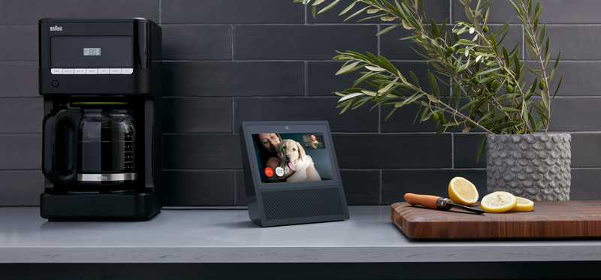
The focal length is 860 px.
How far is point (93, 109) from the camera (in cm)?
157.1
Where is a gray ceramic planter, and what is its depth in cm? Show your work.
Position in the image: (530, 165)
Edges: (486, 160), (570, 171)
Apparent size = sqrt((570 - 486)^2 + (171 - 160)^2) = 85 px
Physical size: about 15.5 cm
Distance = focal length * physical size / apparent size = 860 * 15.5 / 85 = 156.8 cm
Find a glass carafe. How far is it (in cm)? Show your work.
Position in the image: (107, 148)
Edges: (105, 109), (107, 186)
Apparent size = sqrt((107 - 105)^2 + (186 - 109)^2) = 77 px
Physical size: about 13.9 cm
Distance = focal length * physical size / apparent size = 860 * 13.9 / 77 = 155.2 cm
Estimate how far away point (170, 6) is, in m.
1.796
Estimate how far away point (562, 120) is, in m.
1.805
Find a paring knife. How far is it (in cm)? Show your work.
Position in the image: (436, 203)
Edges: (404, 197), (484, 212)
Apparent size = sqrt((484 - 404)^2 + (212 - 197)^2) = 81 px
Physical size: about 13.8 cm
Distance = focal length * physical size / apparent size = 860 * 13.8 / 81 = 146.5 cm
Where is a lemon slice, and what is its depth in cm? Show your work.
Position in the image: (498, 202)
Edges: (480, 204), (517, 200)
Apparent size = sqrt((517 - 480)^2 + (204 - 200)^2) = 37 px
Physical size: about 6.2 cm
Distance = focal length * physical size / apparent size = 860 * 6.2 / 37 = 144.1 cm
